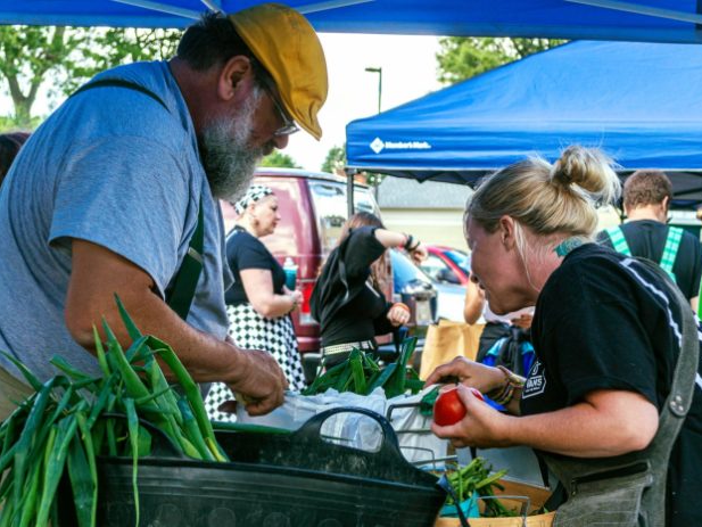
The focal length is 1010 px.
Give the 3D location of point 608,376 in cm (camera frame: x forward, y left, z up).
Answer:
(195, -50, -22)

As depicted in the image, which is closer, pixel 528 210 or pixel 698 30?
pixel 528 210

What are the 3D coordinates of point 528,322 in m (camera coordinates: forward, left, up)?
(5.56, -0.98, -0.33)

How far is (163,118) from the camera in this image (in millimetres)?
2200

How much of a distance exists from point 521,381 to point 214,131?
42.1 inches

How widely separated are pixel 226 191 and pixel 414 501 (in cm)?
123

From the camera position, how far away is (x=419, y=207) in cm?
5023

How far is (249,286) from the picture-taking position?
5.86 metres

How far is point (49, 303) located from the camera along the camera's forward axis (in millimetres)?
2214

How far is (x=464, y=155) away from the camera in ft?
21.7

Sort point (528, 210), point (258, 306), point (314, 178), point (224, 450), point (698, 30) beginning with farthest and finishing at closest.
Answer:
1. point (314, 178)
2. point (258, 306)
3. point (698, 30)
4. point (528, 210)
5. point (224, 450)

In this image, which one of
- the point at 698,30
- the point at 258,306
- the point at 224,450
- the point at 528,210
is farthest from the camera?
the point at 258,306

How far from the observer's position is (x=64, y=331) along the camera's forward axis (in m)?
2.21

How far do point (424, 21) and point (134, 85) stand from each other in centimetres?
211

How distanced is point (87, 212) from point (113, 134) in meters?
0.20

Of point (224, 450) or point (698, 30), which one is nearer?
point (224, 450)

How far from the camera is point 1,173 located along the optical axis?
387cm

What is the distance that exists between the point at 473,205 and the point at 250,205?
3.82m

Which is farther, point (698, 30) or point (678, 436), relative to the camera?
point (698, 30)

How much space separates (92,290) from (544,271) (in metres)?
1.07

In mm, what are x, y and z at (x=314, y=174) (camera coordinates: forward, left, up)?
(9057, 327, 797)

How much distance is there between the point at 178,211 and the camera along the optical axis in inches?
85.0

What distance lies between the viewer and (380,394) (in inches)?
97.9
